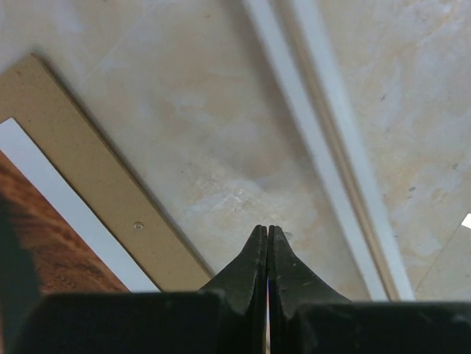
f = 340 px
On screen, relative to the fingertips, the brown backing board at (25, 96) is higher.
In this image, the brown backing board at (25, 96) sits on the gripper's left.
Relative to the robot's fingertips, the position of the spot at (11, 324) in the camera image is lower.
